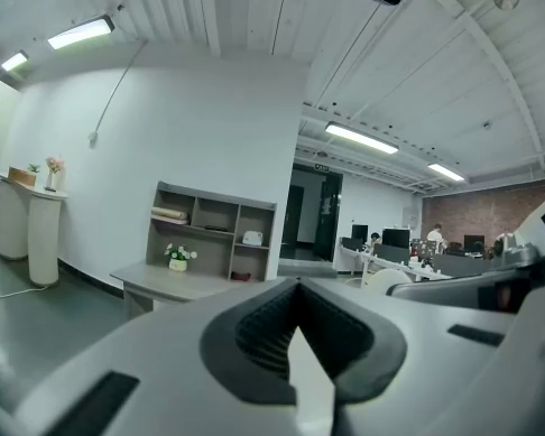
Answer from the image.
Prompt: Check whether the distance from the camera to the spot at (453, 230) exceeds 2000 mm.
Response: Yes.

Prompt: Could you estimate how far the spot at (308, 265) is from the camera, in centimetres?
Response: 387.2 cm.

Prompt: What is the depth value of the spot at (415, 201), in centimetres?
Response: 422.8 cm.

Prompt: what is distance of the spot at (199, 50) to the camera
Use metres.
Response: 1.154 m.

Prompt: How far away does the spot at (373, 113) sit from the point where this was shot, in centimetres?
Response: 185.1 cm.

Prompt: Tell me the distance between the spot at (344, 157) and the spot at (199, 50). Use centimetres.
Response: 335.5 cm.

